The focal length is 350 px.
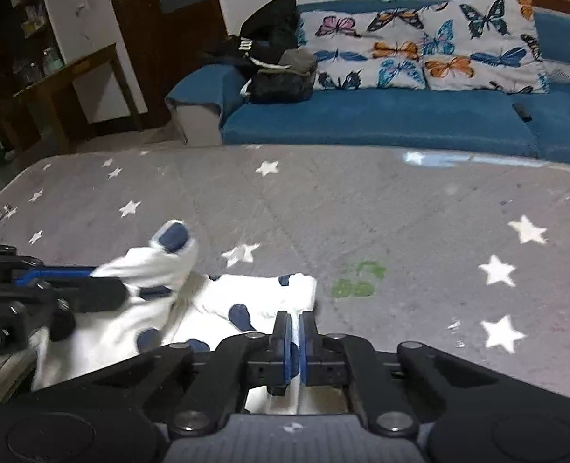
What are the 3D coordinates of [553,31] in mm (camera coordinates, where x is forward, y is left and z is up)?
(1028, -1233, 929)

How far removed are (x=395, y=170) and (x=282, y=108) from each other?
110.7 centimetres

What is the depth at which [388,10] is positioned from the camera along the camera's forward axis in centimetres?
129.7

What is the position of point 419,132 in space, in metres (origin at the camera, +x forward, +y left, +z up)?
(0.993, -0.417, 0.311)

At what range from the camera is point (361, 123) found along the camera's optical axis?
108.8 centimetres

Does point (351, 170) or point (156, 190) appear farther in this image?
point (156, 190)

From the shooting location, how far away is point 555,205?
212 mm

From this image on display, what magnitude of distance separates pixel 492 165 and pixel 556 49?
1.559 metres

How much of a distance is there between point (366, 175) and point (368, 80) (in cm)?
121.5

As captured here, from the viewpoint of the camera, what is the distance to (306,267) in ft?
0.730

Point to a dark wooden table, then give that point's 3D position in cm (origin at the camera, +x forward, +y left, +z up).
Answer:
(69, 90), at (248.7, 193.9, 126.5)

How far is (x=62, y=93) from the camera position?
96.58 inches

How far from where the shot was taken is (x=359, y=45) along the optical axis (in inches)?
54.19

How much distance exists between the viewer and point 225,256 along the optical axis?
246 millimetres

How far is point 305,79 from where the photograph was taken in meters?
1.318

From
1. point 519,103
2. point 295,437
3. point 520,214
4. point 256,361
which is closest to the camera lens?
point 295,437

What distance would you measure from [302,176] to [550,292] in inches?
8.68

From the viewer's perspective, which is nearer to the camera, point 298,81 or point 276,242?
point 276,242
